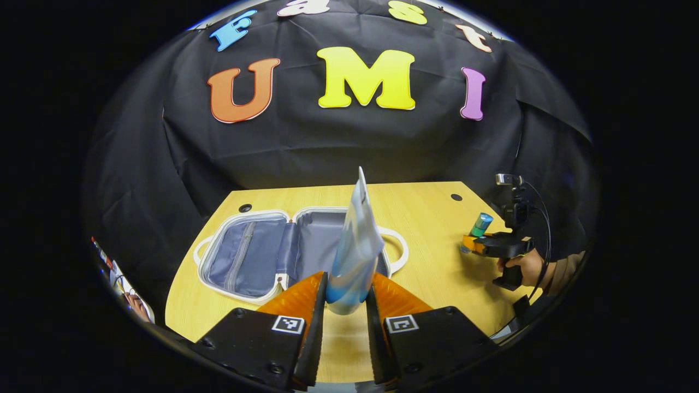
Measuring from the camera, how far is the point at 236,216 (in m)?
0.391

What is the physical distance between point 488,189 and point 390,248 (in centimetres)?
77.5

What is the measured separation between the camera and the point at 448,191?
25.66 inches

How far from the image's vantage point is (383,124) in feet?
1.804

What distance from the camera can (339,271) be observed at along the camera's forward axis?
105 millimetres

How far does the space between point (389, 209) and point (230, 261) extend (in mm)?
488

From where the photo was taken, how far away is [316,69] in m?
0.412

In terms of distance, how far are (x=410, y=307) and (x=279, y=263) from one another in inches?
10.75

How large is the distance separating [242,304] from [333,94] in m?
0.701

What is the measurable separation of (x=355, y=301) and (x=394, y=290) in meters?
0.029

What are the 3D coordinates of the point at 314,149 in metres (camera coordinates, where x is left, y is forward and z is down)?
(0.118, 0.579, -0.198)

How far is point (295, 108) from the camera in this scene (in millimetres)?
489

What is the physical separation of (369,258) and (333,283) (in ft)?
0.154

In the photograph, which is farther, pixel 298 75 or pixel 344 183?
pixel 344 183

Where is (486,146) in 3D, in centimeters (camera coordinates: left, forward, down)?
(-68.0, 61.0, -29.4)

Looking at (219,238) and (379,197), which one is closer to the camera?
(219,238)

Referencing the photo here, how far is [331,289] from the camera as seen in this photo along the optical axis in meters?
0.112

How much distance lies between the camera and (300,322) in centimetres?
6.3

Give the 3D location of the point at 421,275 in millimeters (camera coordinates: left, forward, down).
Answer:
(-168, 335, 201)

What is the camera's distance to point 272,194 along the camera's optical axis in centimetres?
62.7

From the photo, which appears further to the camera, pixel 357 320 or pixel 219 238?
pixel 219 238

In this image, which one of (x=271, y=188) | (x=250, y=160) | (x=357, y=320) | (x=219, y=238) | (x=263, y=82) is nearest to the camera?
(x=357, y=320)

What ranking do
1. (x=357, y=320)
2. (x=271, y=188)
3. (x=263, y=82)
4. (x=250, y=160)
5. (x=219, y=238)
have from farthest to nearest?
(x=271, y=188) > (x=250, y=160) > (x=263, y=82) > (x=219, y=238) > (x=357, y=320)
